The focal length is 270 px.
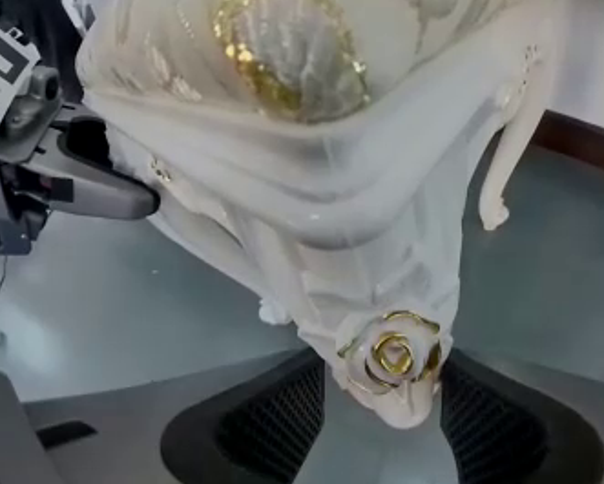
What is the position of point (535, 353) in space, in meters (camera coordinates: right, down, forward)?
(0.313, 0.171, 0.287)

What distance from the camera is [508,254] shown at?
0.383 metres

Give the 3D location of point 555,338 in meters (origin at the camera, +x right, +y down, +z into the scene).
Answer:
(0.350, 0.156, 0.282)

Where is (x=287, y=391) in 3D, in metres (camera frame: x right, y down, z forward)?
(-0.006, 0.045, 0.081)

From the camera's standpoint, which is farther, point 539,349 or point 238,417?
point 539,349

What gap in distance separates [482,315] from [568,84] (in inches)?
20.47

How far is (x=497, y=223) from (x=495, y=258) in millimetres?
74

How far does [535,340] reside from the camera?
29.6 centimetres

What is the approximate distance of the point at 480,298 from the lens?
367 mm

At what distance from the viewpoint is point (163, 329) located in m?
0.538

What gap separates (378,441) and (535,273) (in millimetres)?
353

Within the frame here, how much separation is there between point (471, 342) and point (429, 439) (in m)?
0.145

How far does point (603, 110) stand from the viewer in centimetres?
30.6

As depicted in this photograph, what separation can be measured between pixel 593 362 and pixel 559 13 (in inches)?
24.96

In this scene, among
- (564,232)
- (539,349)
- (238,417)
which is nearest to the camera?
(238,417)

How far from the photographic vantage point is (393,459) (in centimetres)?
29.9

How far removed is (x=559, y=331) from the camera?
284 millimetres

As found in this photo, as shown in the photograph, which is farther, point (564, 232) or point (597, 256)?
point (564, 232)

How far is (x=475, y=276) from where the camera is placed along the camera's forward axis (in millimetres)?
390

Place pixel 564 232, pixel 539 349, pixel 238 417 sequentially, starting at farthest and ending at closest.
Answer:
pixel 564 232
pixel 539 349
pixel 238 417

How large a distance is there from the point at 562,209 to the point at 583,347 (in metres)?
0.279

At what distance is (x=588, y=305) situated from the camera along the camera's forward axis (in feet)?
0.907
